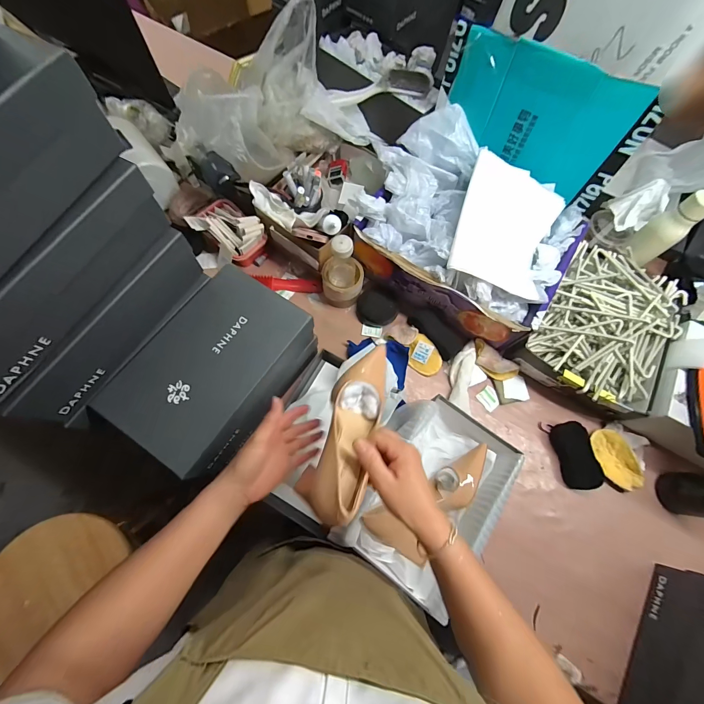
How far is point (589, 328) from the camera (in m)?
0.62
